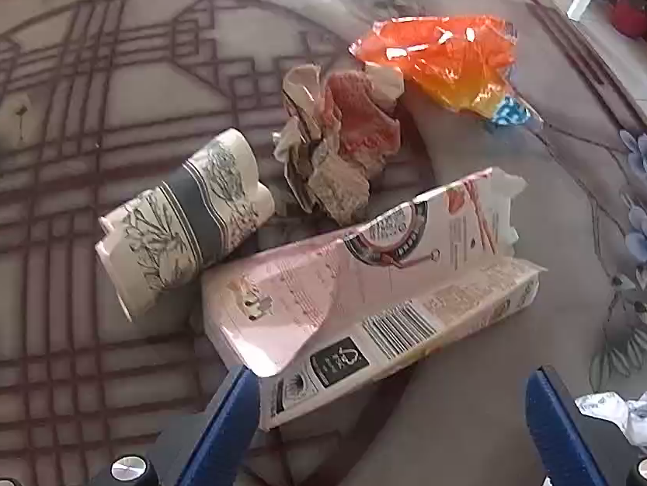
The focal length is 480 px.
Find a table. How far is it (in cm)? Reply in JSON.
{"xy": [83, 167], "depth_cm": 23.5}
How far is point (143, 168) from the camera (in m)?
0.24
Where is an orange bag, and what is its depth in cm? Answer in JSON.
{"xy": [440, 58], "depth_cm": 27.2}
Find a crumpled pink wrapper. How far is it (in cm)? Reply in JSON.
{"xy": [339, 136], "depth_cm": 23.4}
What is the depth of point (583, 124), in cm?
34.8
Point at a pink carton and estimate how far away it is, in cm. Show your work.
Location: (363, 291)
Edge pixels: (355, 227), (406, 366)
Apparent span = sqrt((406 - 355)^2 + (366 - 227)^2) = 148 px
Physical span ≈ 5.9 cm
Distance = focal length * physical span / apparent span = 480 * 5.9 / 148 = 19.1 cm
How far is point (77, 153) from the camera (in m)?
0.24
